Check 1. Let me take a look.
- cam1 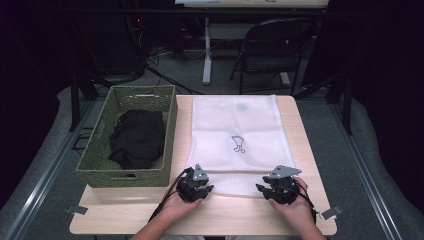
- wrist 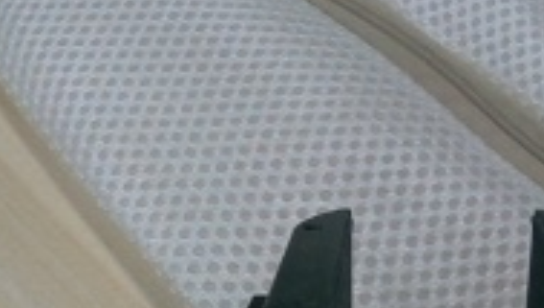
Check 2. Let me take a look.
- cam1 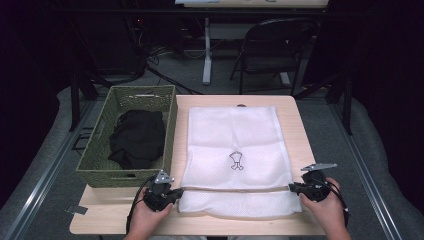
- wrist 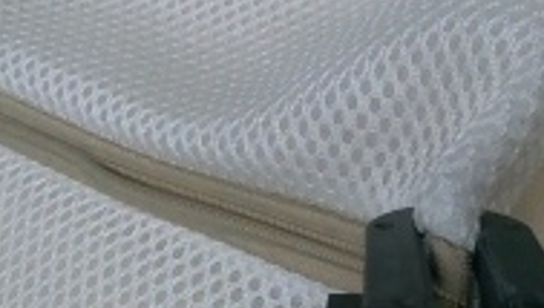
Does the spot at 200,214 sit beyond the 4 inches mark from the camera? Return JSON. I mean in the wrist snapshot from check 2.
{"answer": true}
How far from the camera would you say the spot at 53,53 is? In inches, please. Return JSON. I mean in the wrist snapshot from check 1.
{"answer_in": 7.1}
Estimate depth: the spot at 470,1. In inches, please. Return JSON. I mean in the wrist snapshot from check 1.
{"answer_in": 6.5}
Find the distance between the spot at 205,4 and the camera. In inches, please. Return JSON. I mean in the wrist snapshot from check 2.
{"answer_in": 7.1}
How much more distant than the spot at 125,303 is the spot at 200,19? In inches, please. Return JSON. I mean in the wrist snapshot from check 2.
{"answer_in": 1.7}
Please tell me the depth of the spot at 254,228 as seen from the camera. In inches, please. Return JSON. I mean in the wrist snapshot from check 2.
{"answer_in": 5.6}
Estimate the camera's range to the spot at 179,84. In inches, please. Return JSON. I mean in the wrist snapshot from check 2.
{"answer_in": 6.5}
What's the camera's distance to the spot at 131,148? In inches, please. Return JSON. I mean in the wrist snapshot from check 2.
{"answer_in": 6.1}
